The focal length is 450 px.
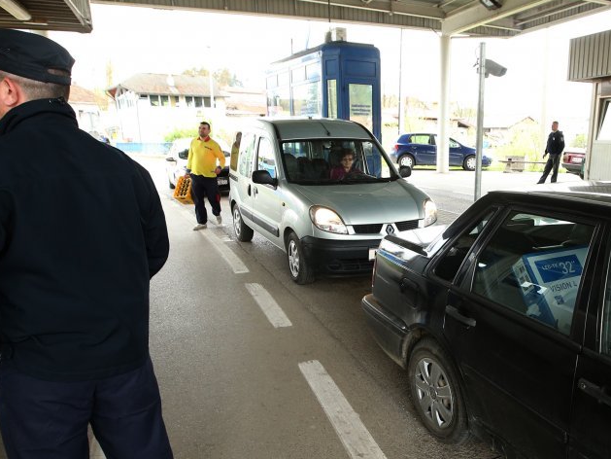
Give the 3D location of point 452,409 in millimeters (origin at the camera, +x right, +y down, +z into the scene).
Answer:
(833, 1023, 2601)

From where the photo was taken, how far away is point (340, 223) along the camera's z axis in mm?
4977

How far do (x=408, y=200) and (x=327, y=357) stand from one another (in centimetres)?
228

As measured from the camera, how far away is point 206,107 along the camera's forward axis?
5745 cm

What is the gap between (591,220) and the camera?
6.48 feet

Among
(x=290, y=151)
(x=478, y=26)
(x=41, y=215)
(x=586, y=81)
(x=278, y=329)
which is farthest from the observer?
(x=478, y=26)

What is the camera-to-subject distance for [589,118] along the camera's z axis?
12801 millimetres

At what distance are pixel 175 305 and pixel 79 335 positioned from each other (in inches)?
145

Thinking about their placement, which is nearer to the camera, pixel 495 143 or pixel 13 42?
pixel 13 42

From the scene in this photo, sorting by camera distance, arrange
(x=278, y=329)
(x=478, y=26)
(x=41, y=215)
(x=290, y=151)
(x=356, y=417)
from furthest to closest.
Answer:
1. (x=478, y=26)
2. (x=290, y=151)
3. (x=278, y=329)
4. (x=356, y=417)
5. (x=41, y=215)

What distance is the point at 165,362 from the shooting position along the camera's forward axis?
384 centimetres

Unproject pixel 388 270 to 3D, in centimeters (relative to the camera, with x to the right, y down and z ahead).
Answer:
(59, 30, 328)

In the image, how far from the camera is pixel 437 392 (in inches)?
107

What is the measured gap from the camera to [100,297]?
1.56 m

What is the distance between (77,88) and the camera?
224 feet

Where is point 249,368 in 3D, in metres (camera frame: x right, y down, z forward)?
(-0.46, 1.12, 3.71)

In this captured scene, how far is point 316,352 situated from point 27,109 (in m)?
3.02

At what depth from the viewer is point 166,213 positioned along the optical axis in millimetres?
10398

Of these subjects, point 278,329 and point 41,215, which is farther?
point 278,329

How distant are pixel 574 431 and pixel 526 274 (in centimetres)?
72

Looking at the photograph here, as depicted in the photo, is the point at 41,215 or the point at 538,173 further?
the point at 538,173

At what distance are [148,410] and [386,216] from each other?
12.2 ft

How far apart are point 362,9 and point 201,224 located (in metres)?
11.2
